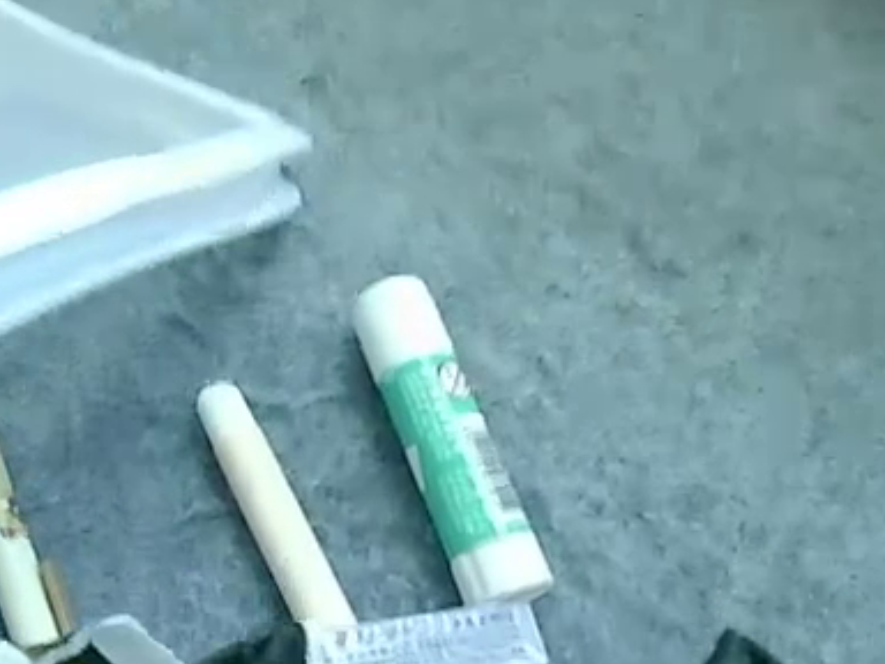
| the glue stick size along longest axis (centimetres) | 8.3 |
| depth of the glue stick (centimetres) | 23.4 |
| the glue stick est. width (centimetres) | 1.9 |
